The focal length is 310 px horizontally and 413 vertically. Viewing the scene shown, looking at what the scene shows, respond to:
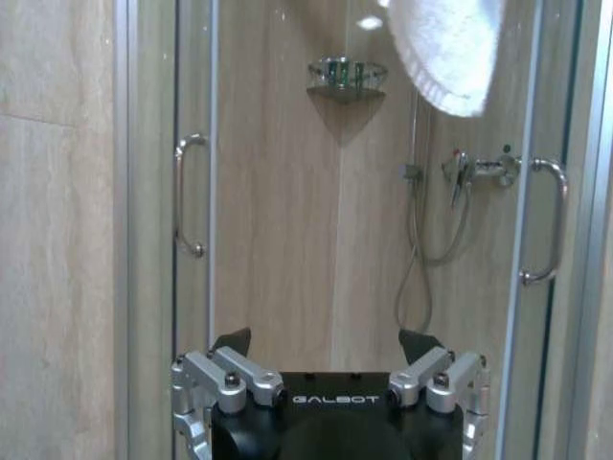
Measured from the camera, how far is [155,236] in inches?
33.99

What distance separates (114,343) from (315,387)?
0.88m

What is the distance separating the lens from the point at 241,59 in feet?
3.38

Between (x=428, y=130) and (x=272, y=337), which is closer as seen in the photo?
(x=428, y=130)

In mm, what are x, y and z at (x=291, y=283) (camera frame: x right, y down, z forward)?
(-58, 148, 1222)

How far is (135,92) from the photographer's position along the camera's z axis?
0.80m

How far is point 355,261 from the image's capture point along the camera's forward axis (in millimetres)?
1271

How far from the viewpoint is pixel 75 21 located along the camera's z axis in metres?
0.74

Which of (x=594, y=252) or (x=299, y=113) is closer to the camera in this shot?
(x=594, y=252)

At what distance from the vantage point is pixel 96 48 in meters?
0.77

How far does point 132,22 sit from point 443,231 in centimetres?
99.3

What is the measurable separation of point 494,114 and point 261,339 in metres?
0.94

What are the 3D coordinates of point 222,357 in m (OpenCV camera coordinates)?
(-0.038, 0.042, 0.140)

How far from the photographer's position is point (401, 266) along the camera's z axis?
1116mm

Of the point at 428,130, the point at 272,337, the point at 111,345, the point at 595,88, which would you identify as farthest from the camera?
the point at 272,337

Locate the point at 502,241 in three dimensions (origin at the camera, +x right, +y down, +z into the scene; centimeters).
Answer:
(55.8, 2.0, 87.6)

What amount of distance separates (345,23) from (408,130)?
48.3 cm

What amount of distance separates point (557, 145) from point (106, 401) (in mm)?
1082

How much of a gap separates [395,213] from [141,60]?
872 millimetres

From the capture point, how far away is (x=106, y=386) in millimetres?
829

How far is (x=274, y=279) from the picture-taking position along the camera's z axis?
1.17m

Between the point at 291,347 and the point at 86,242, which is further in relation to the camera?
the point at 291,347

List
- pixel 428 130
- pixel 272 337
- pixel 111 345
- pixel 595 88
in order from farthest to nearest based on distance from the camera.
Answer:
pixel 272 337
pixel 428 130
pixel 111 345
pixel 595 88
